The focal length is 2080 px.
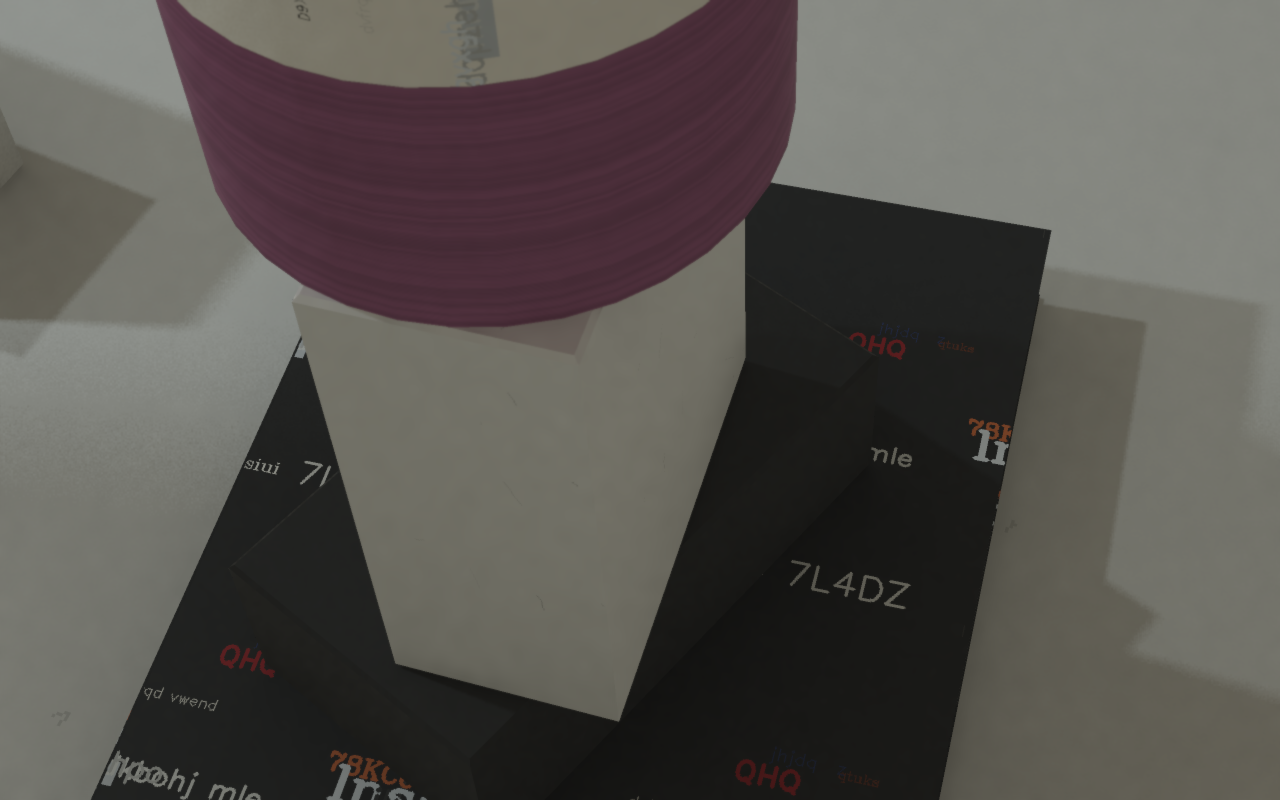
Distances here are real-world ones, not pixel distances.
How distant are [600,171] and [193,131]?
0.261m

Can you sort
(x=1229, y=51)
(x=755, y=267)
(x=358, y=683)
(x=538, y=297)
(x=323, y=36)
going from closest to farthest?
1. (x=323, y=36)
2. (x=538, y=297)
3. (x=358, y=683)
4. (x=755, y=267)
5. (x=1229, y=51)

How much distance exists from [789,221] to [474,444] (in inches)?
6.56

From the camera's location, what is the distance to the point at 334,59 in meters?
0.211

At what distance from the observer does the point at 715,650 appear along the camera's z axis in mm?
359

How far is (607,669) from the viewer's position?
0.989ft

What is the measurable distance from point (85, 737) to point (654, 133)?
0.205m

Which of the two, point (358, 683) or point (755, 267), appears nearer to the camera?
point (358, 683)

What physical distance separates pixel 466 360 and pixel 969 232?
18.8 cm

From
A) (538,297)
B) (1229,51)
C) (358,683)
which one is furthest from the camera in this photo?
(1229,51)

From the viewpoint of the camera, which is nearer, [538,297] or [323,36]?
[323,36]

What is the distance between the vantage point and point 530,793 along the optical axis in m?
0.337

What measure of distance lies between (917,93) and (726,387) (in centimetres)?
14.7

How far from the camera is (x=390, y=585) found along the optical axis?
0.301m

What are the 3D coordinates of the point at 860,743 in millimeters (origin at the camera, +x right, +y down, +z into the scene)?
(37, 57, 348)

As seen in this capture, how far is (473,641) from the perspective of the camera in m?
0.307

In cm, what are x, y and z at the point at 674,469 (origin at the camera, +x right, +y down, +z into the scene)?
(0.5, 1.0, 31.3)

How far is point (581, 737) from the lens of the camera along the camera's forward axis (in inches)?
13.44

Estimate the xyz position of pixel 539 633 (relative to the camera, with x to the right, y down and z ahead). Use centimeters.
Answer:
(-1.4, 3.4, 29.9)

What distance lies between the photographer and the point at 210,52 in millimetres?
223

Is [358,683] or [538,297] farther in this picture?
[358,683]

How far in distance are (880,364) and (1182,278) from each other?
3.07 inches

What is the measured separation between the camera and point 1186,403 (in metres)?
0.412
